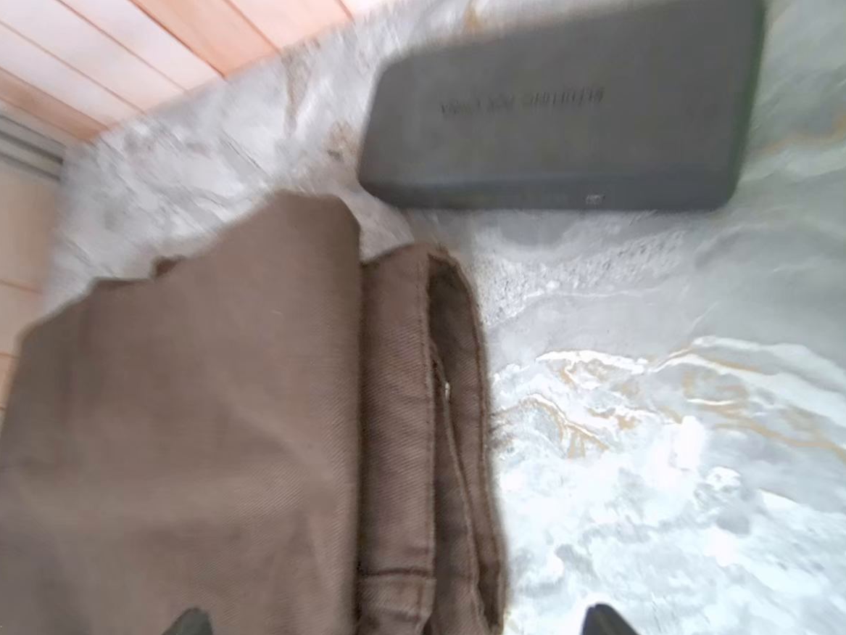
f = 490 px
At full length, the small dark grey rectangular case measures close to 16 cm.
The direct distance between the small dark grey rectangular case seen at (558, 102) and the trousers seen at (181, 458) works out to 23 cm.
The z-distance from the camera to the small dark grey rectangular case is 19 cm.
